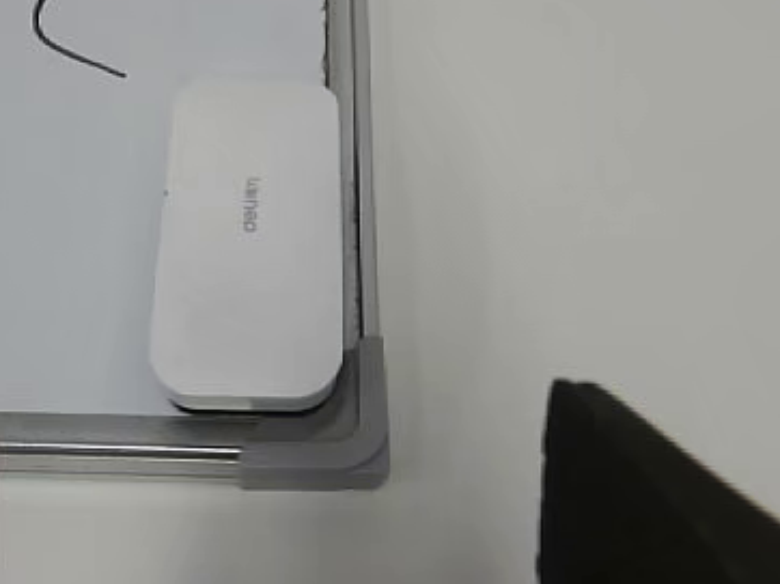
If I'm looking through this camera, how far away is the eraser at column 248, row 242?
35.3 cm

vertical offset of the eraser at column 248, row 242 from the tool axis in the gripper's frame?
7.5 cm down

